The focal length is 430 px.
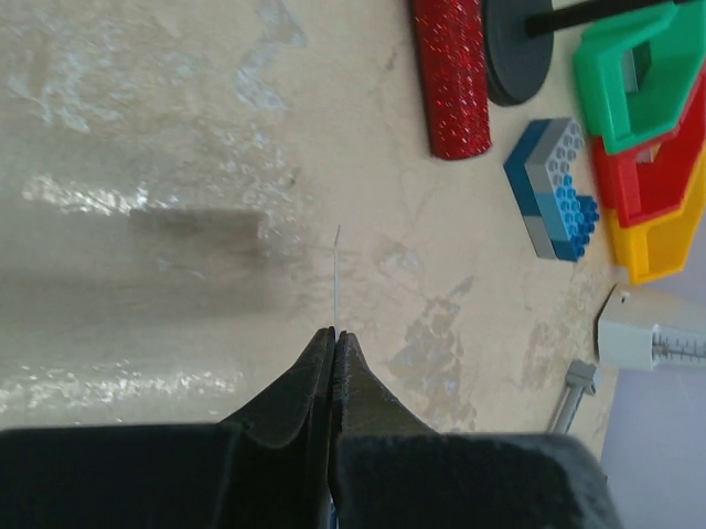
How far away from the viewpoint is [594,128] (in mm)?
474

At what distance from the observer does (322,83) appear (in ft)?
0.778

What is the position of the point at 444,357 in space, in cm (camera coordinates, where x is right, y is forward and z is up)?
(7.0, 36.1, -7.5)

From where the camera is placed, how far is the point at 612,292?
63.8 centimetres

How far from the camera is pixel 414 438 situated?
3.3cm

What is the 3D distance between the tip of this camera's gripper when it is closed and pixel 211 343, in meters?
0.096

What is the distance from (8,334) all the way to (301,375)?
13.3 centimetres

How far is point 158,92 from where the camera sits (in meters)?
0.181

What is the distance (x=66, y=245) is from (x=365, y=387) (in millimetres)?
143

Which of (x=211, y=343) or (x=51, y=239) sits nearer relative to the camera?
(x=51, y=239)

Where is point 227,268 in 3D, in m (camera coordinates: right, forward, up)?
(-0.067, 0.216, 0.000)

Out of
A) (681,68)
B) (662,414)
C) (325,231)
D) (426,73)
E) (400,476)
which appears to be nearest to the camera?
(400,476)

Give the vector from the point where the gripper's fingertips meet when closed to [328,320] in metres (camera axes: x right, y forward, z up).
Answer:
(-0.012, 0.119, -0.008)

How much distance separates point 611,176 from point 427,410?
364 mm

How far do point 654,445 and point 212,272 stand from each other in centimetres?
81.6

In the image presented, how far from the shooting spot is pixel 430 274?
1.087 ft

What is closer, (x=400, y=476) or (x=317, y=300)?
(x=400, y=476)

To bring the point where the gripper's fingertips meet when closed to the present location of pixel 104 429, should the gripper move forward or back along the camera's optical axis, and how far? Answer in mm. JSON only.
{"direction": "back", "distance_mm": 115}

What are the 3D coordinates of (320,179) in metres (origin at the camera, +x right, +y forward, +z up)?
(-0.023, 0.246, 0.051)

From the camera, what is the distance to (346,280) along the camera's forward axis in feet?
0.893

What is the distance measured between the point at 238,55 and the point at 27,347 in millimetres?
154

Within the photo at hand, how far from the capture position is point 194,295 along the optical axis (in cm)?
20.7

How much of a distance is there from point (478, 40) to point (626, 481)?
2.650 ft

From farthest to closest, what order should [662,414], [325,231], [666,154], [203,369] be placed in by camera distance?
[662,414] > [666,154] > [325,231] > [203,369]

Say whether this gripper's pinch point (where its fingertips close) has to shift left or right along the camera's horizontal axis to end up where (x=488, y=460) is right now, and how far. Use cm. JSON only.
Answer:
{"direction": "right", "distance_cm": 1.8}

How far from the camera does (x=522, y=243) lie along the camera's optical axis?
16.74 inches

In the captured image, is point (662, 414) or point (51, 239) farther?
point (662, 414)
